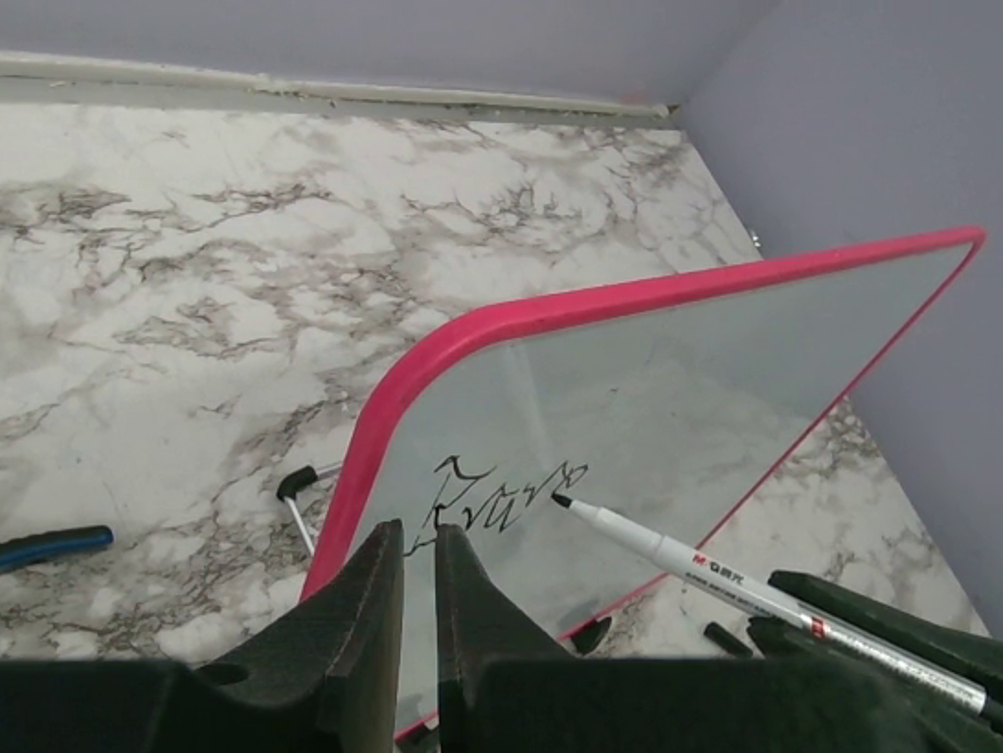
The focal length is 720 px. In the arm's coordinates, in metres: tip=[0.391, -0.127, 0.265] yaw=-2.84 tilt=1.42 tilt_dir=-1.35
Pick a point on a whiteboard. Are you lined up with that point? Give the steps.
Whiteboard: pixel (649, 399)
Where the gripper would land if lowered straight down: (188, 723)
Error right in the picture ≈ 0.073 m
Error up in the picture ≈ 0.060 m
Picture right, in the arm's axes = (cos(yaw), sin(yaw)) = (cos(-2.84), sin(-2.84)) = (-0.955, -0.297)
Picture up, in the arm's axes = (-sin(yaw), cos(yaw)) = (0.297, -0.955)
Move = error right * picture right + error up * picture up = 0.073 * (-0.955, -0.297) + 0.060 * (0.297, -0.955) = (-0.052, -0.079) m
Goal = tip + move = (0.391, -0.127) + (-0.052, -0.079) = (0.339, -0.206) m
Length of the move = sqrt((-0.052)^2 + (-0.079)^2) = 0.095 m
Lined up (within 0.02 m)? 0.095 >= 0.02, so no
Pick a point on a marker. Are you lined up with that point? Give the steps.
Marker: pixel (676, 559)
Where the gripper would land if lowered straight down: (188, 723)
Error right in the picture ≈ 0.096 m
Error up in the picture ≈ 0.022 m
Picture right, in the arm's axes = (cos(yaw), sin(yaw)) = (cos(-2.84), sin(-2.84)) = (-0.955, -0.297)
Picture up, in the arm's axes = (-sin(yaw), cos(yaw)) = (0.297, -0.955)
Move = error right * picture right + error up * picture up = 0.096 * (-0.955, -0.297) + 0.022 * (0.297, -0.955) = (-0.085, -0.050) m
Goal = tip + move = (0.391, -0.127) + (-0.085, -0.050) = (0.306, -0.177) m
Length of the move = sqrt((-0.085)^2 + (-0.050)^2) = 0.099 m
Lined up (within 0.02 m)? 0.099 >= 0.02, so no
